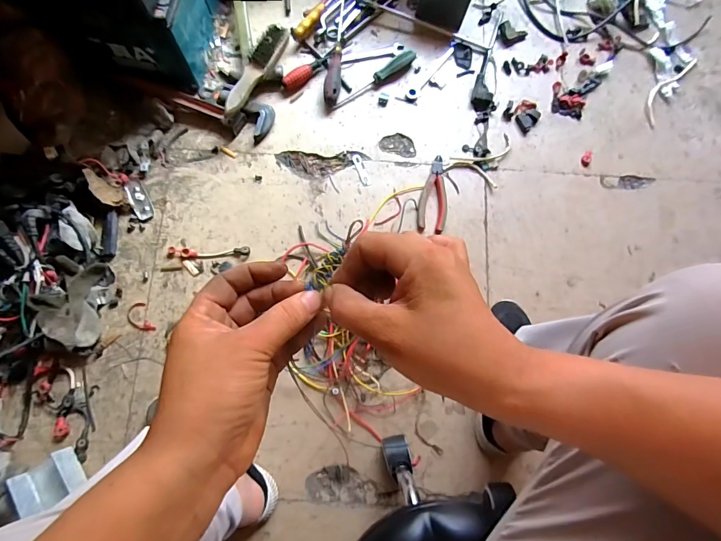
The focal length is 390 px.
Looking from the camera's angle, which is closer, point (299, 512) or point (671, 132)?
point (299, 512)

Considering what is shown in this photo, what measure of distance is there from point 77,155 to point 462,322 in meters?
0.771

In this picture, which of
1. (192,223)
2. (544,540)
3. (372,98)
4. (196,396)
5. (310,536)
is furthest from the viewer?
(372,98)

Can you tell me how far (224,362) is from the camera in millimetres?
206

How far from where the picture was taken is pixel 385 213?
0.728 meters

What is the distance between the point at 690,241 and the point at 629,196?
136 mm

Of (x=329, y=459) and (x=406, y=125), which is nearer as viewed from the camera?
(x=329, y=459)

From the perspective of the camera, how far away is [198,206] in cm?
71.2

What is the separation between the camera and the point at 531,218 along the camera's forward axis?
0.744m

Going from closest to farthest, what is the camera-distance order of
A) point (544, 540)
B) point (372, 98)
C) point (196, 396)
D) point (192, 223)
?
point (196, 396) → point (544, 540) → point (192, 223) → point (372, 98)

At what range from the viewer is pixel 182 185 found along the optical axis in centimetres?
71.9

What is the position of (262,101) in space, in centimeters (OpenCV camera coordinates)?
(-19.1, -32.8, 75.8)

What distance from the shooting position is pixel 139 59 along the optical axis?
27.28 inches

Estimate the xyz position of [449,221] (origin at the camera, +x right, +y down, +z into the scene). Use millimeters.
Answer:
(163, -90, 728)

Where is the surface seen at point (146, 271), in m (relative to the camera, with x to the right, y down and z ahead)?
(-0.379, 0.002, 0.678)

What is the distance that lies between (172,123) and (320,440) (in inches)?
25.11

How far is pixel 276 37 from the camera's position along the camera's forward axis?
2.456 ft

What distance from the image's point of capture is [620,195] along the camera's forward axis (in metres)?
0.757

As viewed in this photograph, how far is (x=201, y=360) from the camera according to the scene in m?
0.208

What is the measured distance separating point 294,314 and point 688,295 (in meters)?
0.270

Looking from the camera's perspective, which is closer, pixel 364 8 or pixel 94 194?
pixel 94 194

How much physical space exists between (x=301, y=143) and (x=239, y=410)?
63.6 cm

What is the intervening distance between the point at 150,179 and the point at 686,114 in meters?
1.050
